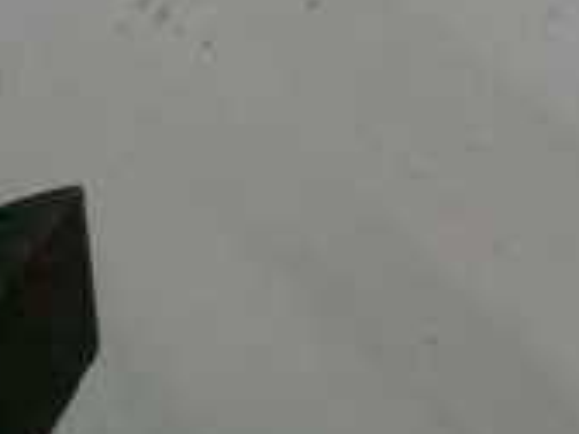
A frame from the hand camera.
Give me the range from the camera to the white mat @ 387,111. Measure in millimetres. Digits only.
280
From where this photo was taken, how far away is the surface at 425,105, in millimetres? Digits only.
278
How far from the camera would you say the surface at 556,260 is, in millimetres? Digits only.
252
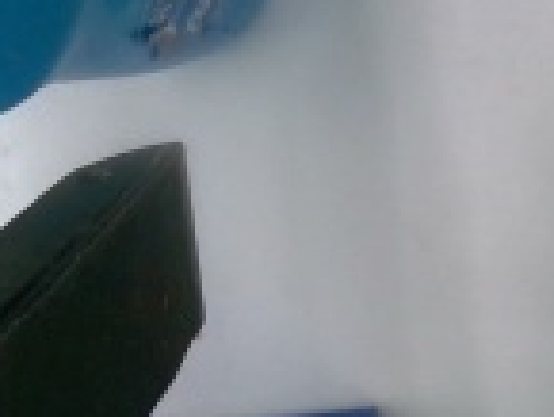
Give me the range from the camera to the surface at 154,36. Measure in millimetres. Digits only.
180
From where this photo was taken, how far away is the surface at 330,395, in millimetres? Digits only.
328
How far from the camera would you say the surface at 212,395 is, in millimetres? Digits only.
336
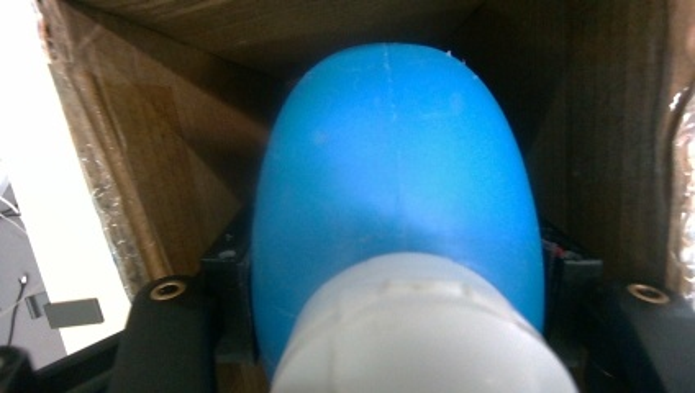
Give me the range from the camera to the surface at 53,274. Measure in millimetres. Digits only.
282
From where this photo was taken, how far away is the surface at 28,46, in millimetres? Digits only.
247
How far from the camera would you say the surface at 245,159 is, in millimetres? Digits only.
109
